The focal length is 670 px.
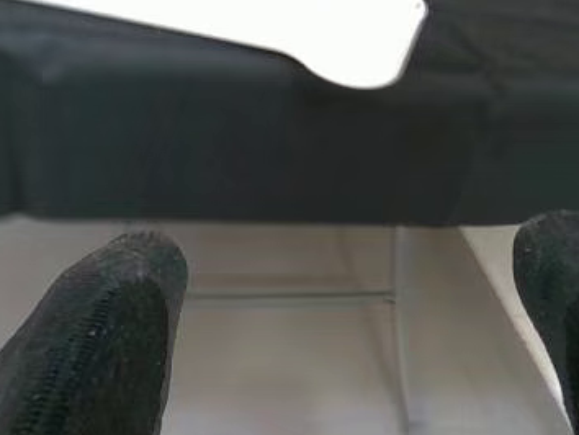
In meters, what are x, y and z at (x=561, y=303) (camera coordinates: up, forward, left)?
(-0.011, 0.085, -0.034)

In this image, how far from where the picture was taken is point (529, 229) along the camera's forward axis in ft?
0.326

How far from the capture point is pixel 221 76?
29.6 cm

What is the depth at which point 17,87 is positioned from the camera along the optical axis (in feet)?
0.925

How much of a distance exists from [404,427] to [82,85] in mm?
778

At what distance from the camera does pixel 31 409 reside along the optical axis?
0.208 feet

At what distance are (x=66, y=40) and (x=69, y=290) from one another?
232 millimetres

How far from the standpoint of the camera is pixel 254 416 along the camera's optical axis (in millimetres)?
914

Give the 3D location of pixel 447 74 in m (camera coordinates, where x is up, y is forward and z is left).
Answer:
(0.071, 0.327, -0.079)

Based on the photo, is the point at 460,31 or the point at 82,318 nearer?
the point at 82,318

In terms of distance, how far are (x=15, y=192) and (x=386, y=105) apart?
0.587 ft

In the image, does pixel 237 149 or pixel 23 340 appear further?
pixel 237 149

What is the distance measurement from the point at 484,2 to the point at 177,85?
0.224 meters

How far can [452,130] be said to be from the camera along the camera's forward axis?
0.340 m

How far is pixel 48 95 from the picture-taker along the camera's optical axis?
0.285m

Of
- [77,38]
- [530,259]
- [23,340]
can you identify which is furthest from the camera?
[77,38]

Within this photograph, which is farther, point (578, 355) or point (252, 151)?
point (252, 151)

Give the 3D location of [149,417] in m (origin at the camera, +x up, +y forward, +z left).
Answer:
(-0.024, 0.082, 0.017)

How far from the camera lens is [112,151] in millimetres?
307

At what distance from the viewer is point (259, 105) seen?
0.305 meters

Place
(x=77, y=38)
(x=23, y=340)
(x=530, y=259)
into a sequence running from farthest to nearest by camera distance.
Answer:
1. (x=77, y=38)
2. (x=530, y=259)
3. (x=23, y=340)

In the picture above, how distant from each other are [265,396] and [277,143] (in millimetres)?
680

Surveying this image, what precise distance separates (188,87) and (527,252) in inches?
8.79
